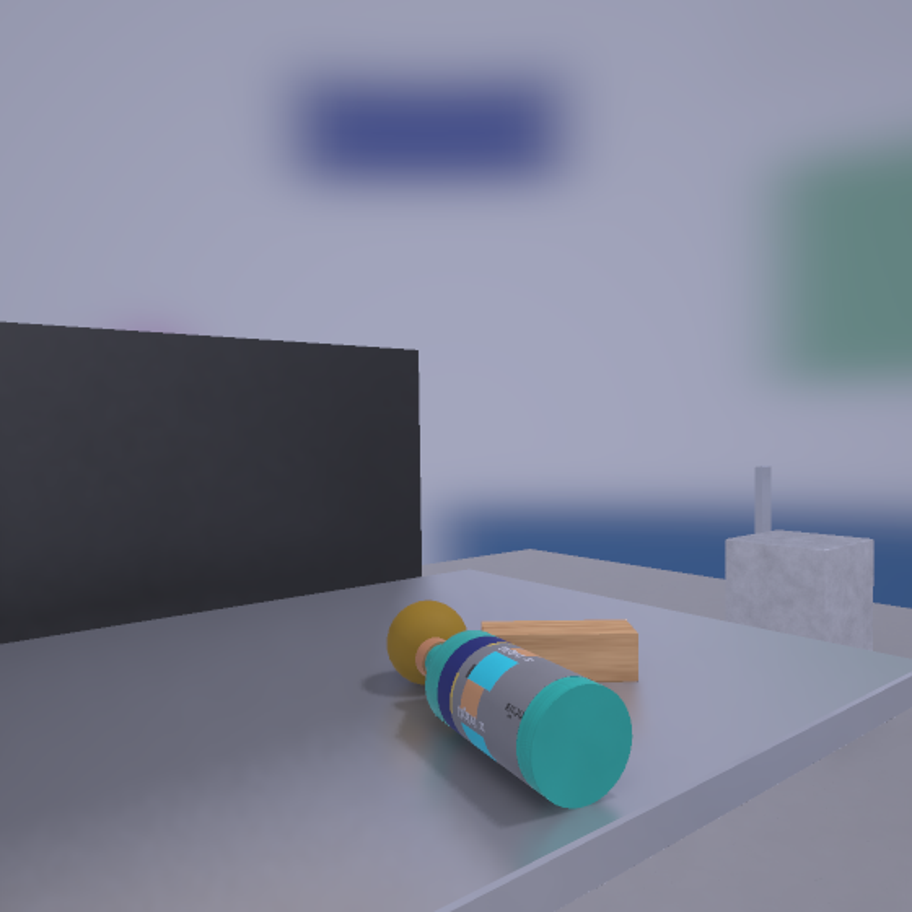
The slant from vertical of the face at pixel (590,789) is 0°.
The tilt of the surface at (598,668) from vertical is 0°.
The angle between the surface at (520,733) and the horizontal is 75°.
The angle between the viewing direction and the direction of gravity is 88°.
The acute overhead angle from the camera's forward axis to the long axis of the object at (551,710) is 27°.
